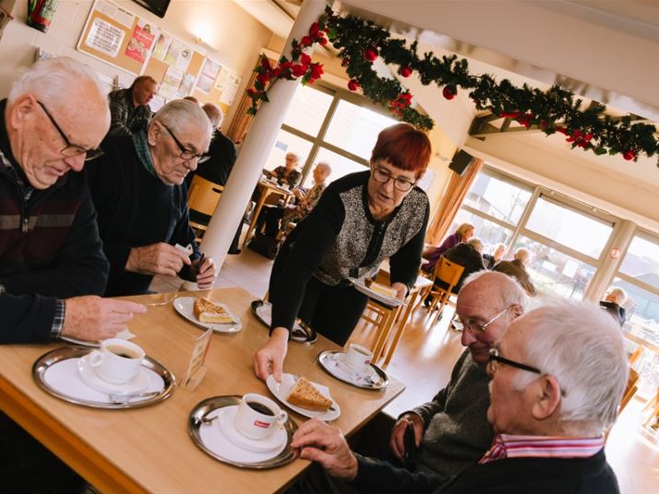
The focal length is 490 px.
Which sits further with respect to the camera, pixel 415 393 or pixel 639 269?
pixel 639 269

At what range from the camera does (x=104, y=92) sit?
1.26m

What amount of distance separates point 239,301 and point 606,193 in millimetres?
9359

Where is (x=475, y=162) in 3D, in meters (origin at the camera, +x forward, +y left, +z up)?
(10.15, -3.05, 1.76)

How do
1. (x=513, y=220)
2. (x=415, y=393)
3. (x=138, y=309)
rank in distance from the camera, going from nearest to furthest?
(x=138, y=309)
(x=415, y=393)
(x=513, y=220)

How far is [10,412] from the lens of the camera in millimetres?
910

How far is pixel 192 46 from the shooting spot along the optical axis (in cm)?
702

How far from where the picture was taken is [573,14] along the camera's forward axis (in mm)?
3222

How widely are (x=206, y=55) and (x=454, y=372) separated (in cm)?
693

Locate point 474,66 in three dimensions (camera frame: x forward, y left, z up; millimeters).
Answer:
(6685, -1982, 2479)

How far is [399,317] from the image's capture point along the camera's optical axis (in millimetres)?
6389

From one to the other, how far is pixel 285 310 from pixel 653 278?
10629 millimetres

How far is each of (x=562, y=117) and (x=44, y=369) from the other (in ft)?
11.7

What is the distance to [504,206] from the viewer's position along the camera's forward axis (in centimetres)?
1066

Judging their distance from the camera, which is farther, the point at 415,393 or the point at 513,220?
the point at 513,220

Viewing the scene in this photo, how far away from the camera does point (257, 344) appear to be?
4.94 ft

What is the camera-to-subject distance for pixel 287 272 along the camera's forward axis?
63.4 inches

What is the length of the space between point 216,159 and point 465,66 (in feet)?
7.16

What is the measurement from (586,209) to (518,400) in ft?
34.2

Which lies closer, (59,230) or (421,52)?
(59,230)

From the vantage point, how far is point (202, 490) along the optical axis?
2.67 feet

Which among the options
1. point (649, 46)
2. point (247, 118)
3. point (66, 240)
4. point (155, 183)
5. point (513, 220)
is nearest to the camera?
point (66, 240)

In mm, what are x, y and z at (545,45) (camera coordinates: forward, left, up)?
(3277, -1449, 1350)
